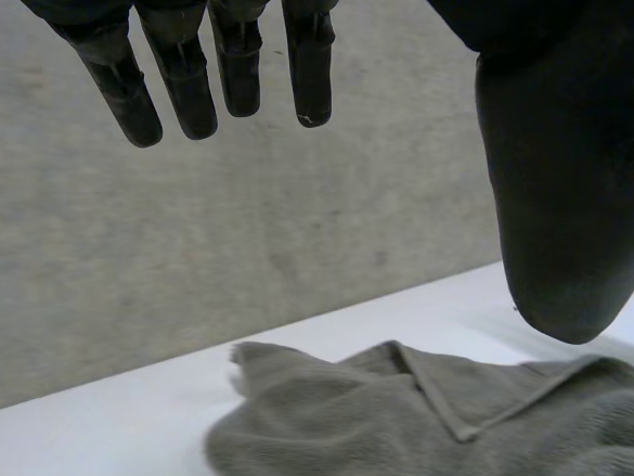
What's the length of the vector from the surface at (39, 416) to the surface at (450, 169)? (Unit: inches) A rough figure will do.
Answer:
29 inches
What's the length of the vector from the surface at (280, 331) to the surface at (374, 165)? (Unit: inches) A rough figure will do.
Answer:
13 inches
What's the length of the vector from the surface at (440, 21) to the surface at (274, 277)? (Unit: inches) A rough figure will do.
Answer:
21 inches
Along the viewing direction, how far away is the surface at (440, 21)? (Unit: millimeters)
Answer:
745 millimeters
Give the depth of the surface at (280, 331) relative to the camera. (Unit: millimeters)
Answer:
686 millimeters
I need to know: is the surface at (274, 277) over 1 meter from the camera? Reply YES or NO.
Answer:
NO
